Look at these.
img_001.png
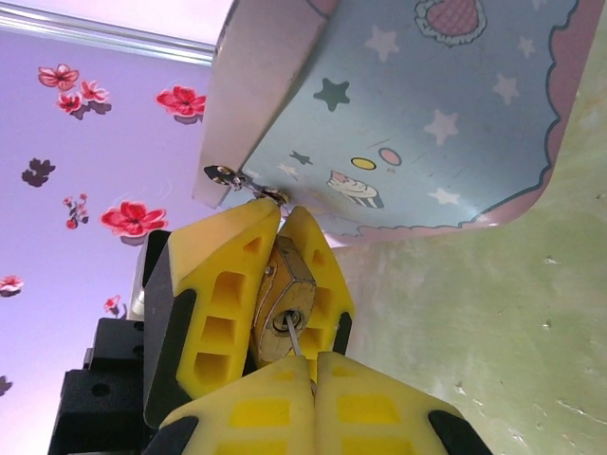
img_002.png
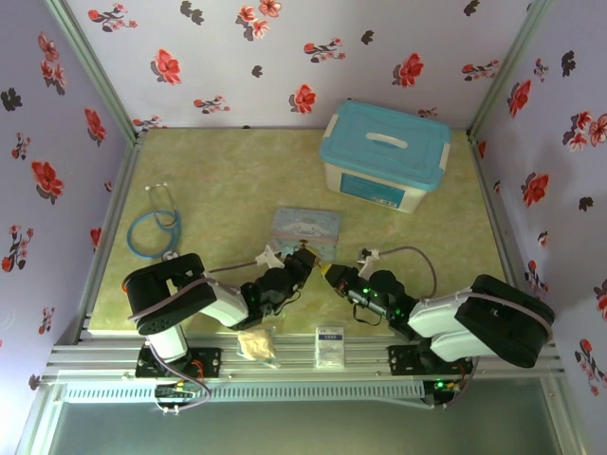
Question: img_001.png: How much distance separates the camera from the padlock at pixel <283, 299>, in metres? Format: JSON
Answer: {"result_m": 0.101}

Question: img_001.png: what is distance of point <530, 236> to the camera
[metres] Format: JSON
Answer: {"result_m": 0.137}

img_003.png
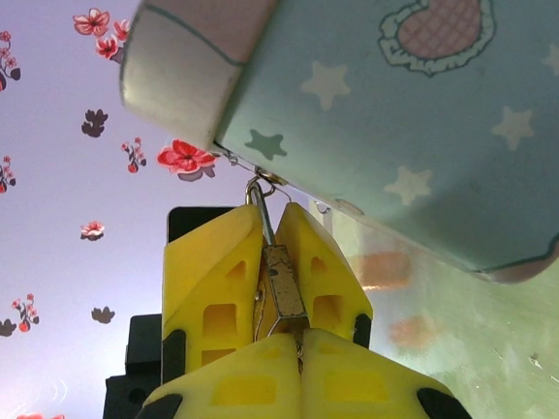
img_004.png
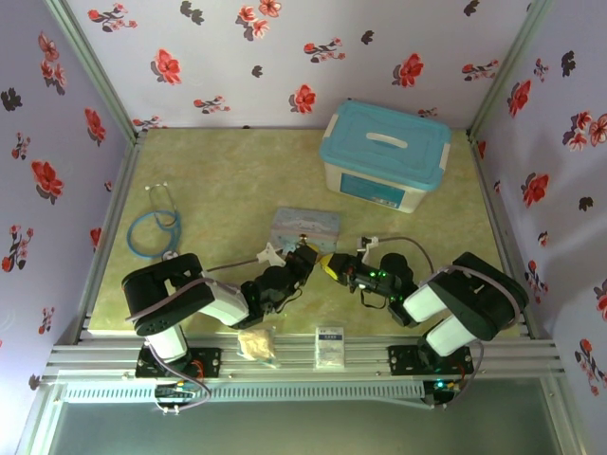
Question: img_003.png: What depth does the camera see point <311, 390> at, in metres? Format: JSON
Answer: {"result_m": 0.064}

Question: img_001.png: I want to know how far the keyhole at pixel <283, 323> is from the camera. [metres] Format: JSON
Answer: {"result_m": 0.106}

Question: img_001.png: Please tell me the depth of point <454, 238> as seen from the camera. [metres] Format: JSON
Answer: {"result_m": 0.176}

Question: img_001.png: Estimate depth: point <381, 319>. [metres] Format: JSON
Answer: {"result_m": 0.236}

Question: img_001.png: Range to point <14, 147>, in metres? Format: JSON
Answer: {"result_m": 0.677}

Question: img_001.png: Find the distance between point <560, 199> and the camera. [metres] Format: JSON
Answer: {"result_m": 0.126}

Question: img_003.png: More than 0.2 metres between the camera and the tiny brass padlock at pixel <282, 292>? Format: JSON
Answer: {"result": false}

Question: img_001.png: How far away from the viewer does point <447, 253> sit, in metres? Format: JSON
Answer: {"result_m": 0.180}

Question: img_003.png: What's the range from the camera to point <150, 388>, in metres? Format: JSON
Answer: {"result_m": 0.142}

